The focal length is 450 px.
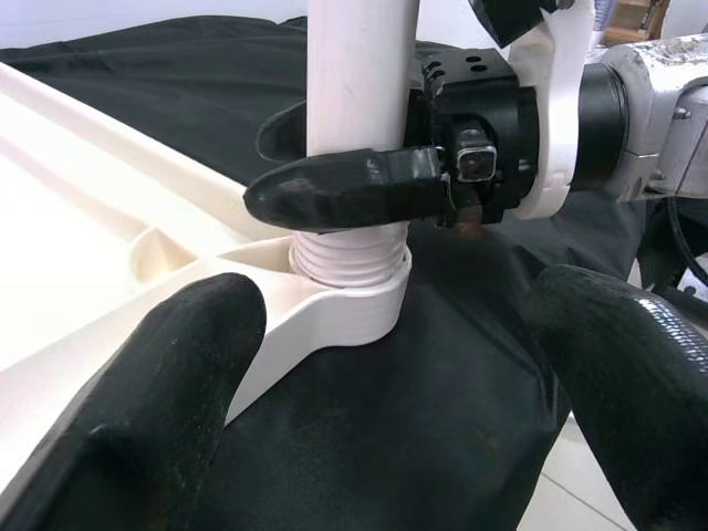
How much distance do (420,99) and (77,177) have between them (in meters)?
0.20

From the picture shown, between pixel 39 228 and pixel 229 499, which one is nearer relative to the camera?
pixel 229 499

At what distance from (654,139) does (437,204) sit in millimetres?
81

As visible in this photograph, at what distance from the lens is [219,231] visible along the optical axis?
0.717 feet

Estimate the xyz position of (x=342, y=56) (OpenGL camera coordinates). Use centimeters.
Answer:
(-0.5, 6.6, -14.0)

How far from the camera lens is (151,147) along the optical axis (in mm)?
247

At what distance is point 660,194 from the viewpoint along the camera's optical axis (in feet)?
0.56

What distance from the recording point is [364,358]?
195 millimetres

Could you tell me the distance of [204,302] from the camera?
7.8 cm

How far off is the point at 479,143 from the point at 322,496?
12.5 centimetres

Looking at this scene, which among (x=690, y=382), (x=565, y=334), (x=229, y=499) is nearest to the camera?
(x=690, y=382)

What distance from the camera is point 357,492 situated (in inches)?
5.79

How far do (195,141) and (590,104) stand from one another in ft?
0.93

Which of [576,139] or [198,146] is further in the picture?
[198,146]

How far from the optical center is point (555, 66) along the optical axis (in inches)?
5.39

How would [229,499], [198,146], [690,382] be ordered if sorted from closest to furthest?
1. [690,382]
2. [229,499]
3. [198,146]

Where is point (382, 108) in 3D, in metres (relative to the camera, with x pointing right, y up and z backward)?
(0.008, 0.052, -0.150)

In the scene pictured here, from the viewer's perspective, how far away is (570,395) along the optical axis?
0.271 feet

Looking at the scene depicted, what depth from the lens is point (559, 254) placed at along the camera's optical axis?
0.26 m

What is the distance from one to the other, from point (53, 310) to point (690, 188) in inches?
10.07

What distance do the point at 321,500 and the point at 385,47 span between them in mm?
146

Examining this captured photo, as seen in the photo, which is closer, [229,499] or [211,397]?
[211,397]

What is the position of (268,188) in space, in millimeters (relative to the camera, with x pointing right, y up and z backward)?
(-30, 25, -148)
